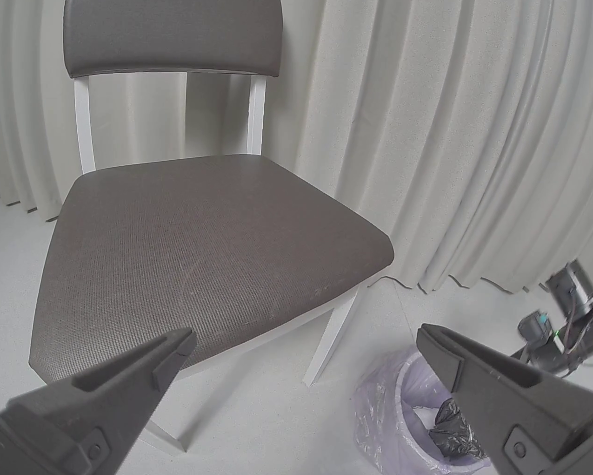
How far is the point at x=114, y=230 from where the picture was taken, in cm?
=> 21.5 cm
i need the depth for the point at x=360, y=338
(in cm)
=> 65.7 cm
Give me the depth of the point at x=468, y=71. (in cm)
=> 45.6 cm
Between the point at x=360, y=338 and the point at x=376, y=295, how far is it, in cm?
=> 19.5 cm
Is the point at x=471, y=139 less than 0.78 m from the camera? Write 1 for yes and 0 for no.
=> 1
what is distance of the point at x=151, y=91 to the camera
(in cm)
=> 52.1 cm
